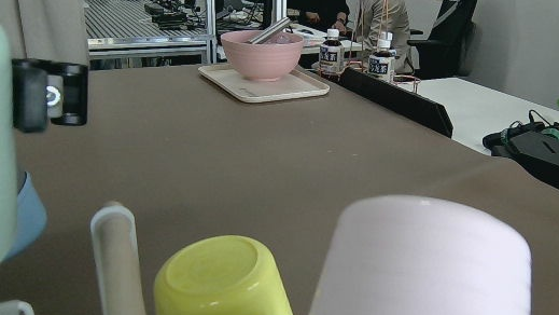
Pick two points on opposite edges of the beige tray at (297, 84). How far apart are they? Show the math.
Physical span ≈ 26.2 cm
Edge pixels: (212, 81), (327, 90)
Span in the image = √((327 - 212)² + (90 - 81)²) = 115 px
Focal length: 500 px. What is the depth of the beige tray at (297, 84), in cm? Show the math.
Distance = focal length × physical span / span in the image = 500 × 26.2 / 115 = 113.9 cm
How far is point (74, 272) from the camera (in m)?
0.481
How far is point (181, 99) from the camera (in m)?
1.019
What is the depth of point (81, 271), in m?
0.484
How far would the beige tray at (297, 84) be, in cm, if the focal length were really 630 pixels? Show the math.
Distance = focal length × physical span / span in the image = 630 × 26.2 / 115 = 143.5 cm
